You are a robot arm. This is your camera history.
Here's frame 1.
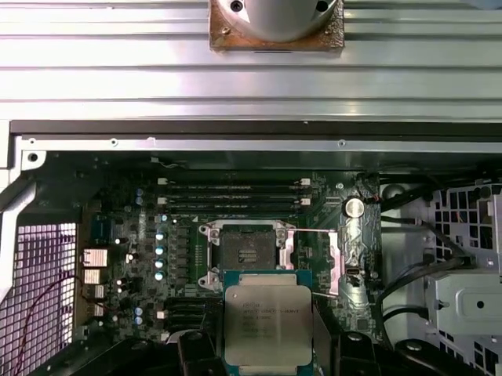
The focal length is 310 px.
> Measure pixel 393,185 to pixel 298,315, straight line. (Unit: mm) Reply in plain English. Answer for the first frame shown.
The 3D distance between pixel 393,185 and pixel 298,315 comes to 255 mm.
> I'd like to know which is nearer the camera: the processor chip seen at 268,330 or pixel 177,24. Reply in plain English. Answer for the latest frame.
From the camera's viewpoint, the closer of the processor chip seen at 268,330 and pixel 177,24 is the processor chip seen at 268,330.
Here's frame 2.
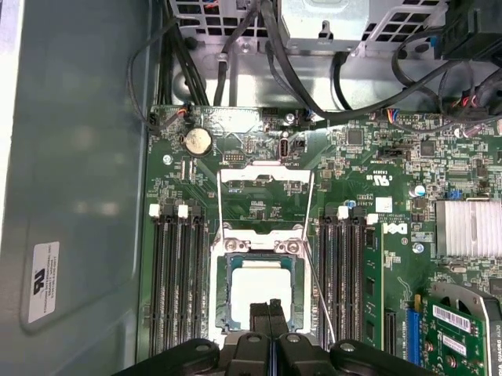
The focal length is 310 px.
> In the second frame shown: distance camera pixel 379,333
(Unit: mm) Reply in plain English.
From where the picture was taken, pixel 379,333 is about 204 mm away.
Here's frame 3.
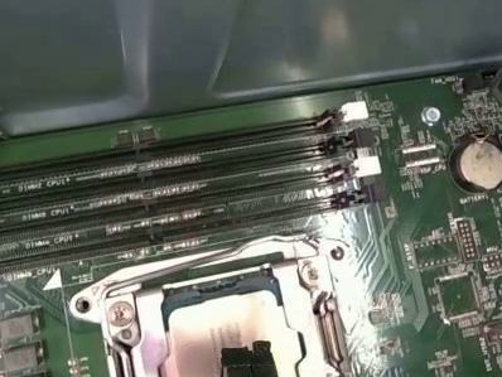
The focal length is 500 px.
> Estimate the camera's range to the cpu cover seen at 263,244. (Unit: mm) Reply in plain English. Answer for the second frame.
The cpu cover seen at 263,244 has a depth from the camera of 231 mm.
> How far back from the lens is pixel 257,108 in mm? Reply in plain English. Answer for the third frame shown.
Pixel 257,108 lies at roughly 191 mm from the camera.
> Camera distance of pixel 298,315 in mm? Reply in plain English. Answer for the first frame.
From the look of it, pixel 298,315 is 151 mm from the camera.
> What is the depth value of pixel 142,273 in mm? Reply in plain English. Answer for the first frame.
Measured from the camera, pixel 142,273 is 328 mm away.
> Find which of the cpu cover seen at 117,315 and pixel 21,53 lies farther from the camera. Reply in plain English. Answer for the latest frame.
Of the cpu cover seen at 117,315 and pixel 21,53, the more distant from the viewpoint is the cpu cover seen at 117,315.
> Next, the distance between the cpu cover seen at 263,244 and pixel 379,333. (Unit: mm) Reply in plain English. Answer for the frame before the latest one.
The distance from the cpu cover seen at 263,244 to pixel 379,333 is 97 mm.
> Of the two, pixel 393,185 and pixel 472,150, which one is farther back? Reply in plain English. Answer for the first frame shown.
Of pixel 393,185 and pixel 472,150, the more distant from the viewpoint is pixel 393,185.
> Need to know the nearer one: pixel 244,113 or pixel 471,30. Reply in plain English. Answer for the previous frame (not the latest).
Comparing pixel 244,113 and pixel 471,30, the smaller distance from the camera belongs to pixel 471,30.
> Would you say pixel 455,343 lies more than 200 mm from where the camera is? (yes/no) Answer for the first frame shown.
yes
